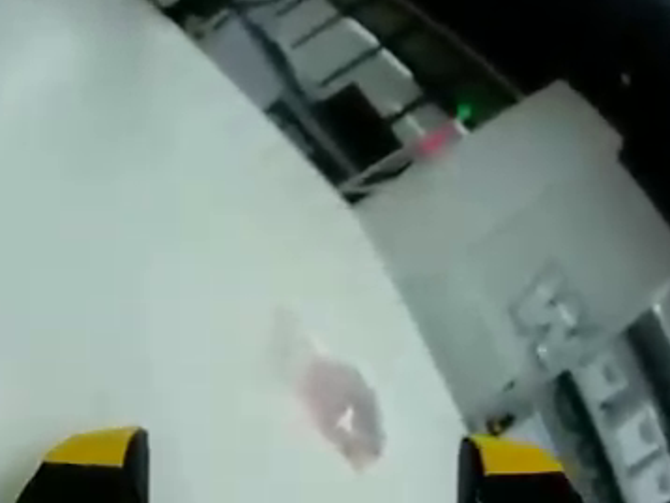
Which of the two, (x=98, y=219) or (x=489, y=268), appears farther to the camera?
(x=489, y=268)

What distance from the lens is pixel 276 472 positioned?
7.37 inches

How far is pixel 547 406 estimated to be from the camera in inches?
87.35

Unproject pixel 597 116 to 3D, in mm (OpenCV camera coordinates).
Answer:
(2112, -1055, 2510)

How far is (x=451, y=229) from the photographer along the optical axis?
9.007ft

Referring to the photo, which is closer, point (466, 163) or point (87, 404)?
point (87, 404)

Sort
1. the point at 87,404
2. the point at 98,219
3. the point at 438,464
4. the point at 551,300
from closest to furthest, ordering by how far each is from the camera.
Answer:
the point at 87,404 < the point at 98,219 < the point at 438,464 < the point at 551,300

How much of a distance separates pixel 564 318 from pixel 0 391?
2.848 meters

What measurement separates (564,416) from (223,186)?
2.691 metres

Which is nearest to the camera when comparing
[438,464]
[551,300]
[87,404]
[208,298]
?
[87,404]

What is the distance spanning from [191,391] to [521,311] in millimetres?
2692

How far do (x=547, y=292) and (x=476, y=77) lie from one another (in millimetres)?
2289

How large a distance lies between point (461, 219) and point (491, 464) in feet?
9.175

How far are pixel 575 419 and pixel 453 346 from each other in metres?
1.032

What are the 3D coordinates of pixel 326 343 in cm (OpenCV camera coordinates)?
(-0.7, 8.7, 36.8)

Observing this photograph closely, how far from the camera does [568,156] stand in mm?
2550

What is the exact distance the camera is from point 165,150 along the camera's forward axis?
0.925 feet

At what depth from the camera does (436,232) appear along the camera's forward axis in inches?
109.25

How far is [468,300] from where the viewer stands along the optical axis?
2.619 m

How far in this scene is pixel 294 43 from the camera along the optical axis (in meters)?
4.450

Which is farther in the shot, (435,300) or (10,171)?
(435,300)

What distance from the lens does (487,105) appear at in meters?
3.433

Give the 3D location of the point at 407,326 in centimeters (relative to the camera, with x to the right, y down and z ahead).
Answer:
(16.0, 16.4, 85.4)
